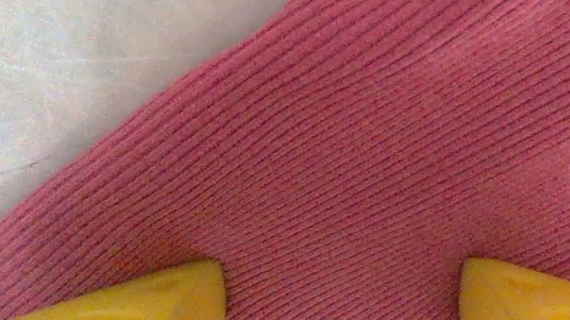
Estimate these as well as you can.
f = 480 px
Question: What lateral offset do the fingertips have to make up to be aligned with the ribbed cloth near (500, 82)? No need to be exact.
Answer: Right 1 in

